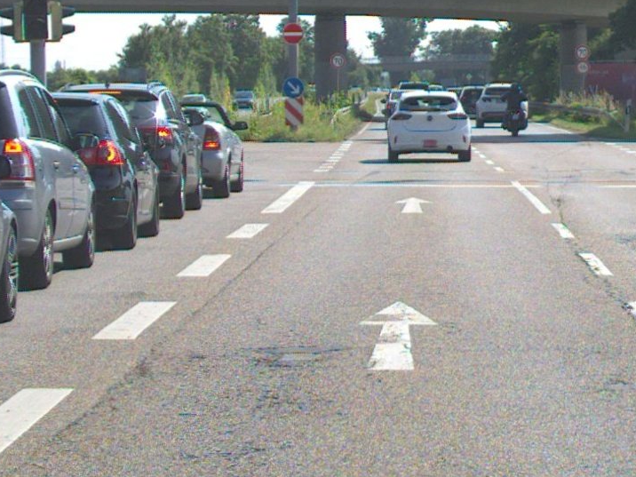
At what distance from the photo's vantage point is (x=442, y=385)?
15.2 m

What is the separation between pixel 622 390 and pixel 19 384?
2991mm

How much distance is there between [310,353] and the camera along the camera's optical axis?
55.7ft

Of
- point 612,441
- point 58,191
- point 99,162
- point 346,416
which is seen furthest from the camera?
point 99,162

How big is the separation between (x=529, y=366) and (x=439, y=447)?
3763mm

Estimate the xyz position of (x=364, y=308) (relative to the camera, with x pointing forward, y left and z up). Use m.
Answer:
(20.11, -0.31, -0.46)

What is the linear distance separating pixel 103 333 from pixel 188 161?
16.0m

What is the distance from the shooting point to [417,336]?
1829 cm

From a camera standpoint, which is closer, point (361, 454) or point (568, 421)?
point (361, 454)

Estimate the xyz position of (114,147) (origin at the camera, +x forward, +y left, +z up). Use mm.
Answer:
(27822, 1856, 821)

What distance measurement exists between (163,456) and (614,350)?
5259 millimetres

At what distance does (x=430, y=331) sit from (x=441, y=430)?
5329 mm

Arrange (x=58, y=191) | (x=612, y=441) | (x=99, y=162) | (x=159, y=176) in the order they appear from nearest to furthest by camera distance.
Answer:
(x=612, y=441)
(x=58, y=191)
(x=99, y=162)
(x=159, y=176)

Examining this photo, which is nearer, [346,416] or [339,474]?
[339,474]

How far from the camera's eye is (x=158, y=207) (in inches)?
1115

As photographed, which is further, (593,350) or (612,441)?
(593,350)

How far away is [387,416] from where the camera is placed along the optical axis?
13.8 metres

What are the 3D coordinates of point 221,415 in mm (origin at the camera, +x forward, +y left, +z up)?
(13934, 439, -798)

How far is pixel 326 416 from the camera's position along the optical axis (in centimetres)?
1393

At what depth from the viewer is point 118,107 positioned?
28.2 m

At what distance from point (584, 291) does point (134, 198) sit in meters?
7.21

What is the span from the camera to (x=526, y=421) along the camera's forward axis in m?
13.6

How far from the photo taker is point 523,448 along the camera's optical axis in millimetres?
12573
